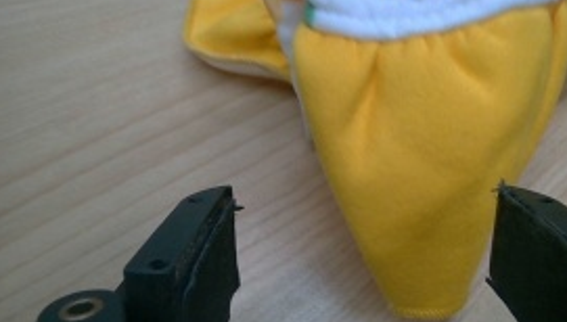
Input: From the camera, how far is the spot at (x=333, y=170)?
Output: It's about 4.4 inches away.
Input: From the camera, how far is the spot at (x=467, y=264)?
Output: It's about 4.2 inches away.
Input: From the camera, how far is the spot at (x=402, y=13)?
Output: It's about 4.0 inches away.
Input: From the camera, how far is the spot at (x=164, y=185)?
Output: It's about 6.1 inches away.
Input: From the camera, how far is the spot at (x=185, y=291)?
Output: It's about 2.8 inches away.
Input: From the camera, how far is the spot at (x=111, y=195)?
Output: It's about 6.0 inches away.
